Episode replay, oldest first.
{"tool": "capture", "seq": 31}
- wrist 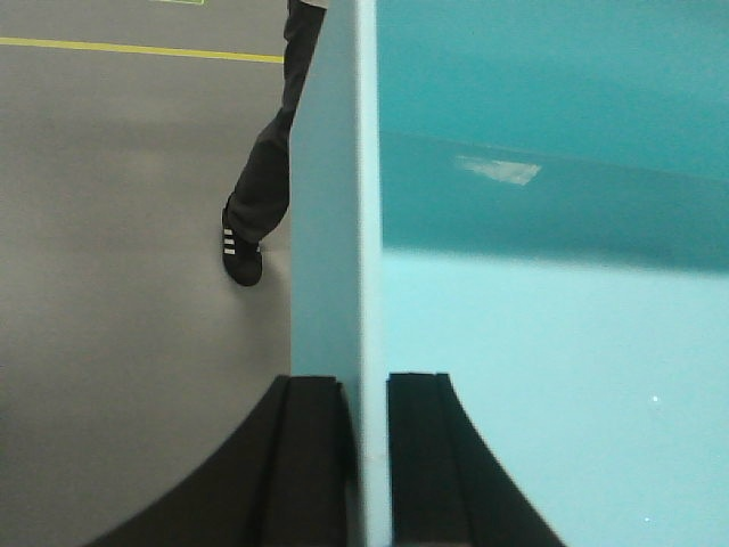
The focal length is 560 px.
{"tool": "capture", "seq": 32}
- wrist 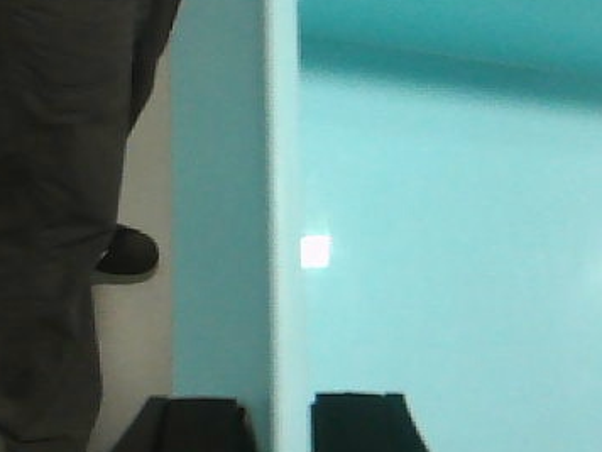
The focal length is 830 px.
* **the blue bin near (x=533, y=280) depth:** 9.6 inches
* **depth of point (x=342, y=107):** 9.9 inches
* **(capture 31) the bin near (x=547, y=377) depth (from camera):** 9.3 inches
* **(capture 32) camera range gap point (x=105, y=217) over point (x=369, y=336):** 25.2 inches
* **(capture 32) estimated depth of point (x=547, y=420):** 9.5 inches
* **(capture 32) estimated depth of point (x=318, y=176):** 9.7 inches
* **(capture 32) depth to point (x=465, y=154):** 9.9 inches
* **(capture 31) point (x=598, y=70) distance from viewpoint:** 9.9 inches
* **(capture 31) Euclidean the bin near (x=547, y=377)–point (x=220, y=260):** 53.4 inches
